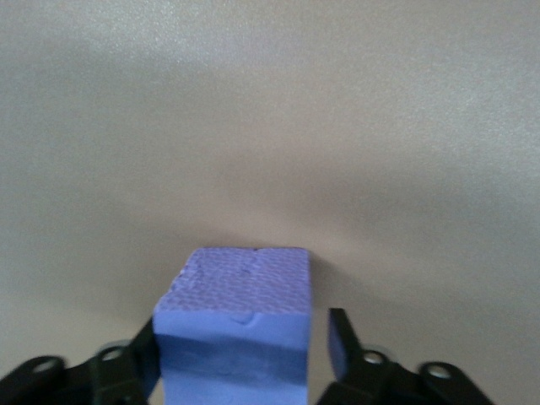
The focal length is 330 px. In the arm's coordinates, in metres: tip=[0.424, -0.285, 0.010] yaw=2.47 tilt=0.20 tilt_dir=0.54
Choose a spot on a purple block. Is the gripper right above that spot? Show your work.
Purple block: pixel (235, 325)
Where the gripper would land: (252, 329)
Error right in the image ≈ 0.001 m
Error up in the image ≈ 0.033 m
Image right, in the arm's axes = (cos(yaw), sin(yaw)) = (cos(2.47), sin(2.47)) = (-0.783, 0.622)
Image up, in the arm's axes = (-sin(yaw), cos(yaw)) = (-0.622, -0.783)
Move = error right × image right + error up × image up = 0.001 × (-0.783, 0.622) + 0.033 × (-0.622, -0.783) = (-0.021, -0.025) m
New position = tip + move = (0.424, -0.285) + (-0.021, -0.025) = (0.403, -0.310) m
Distance to move = √((-0.021)² + (-0.025)²) = 0.033 m
Lined up (within 0.02 m)? 0.033 ≥ 0.02, so no
